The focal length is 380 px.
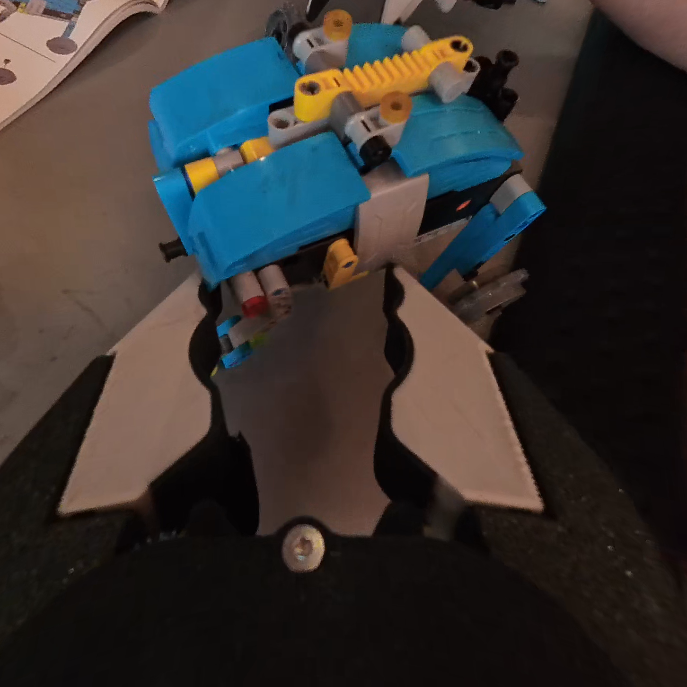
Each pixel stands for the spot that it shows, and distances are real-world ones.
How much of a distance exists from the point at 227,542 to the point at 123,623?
0.045 ft

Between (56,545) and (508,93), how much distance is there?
0.164m

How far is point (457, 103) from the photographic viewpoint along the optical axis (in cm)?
11.1

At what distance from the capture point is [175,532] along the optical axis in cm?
7.0

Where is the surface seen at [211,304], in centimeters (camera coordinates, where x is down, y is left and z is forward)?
(-1.2, 4.0, 10.8)

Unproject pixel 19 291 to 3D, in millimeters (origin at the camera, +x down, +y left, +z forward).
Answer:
(-24, 147, 156)

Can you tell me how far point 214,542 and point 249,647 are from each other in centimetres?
1.3

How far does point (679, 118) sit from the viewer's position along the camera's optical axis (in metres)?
0.317

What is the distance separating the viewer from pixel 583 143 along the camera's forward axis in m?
0.277

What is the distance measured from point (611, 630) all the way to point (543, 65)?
0.429 meters

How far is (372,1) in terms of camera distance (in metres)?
0.304

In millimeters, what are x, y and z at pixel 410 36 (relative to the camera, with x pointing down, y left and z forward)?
(-95, -20, 109)

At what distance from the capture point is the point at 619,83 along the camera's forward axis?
319 mm

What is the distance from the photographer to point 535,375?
0.636ft

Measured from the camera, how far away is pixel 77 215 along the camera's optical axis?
0.570ft

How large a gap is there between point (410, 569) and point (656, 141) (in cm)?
37.8

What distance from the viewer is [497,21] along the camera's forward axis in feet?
1.134
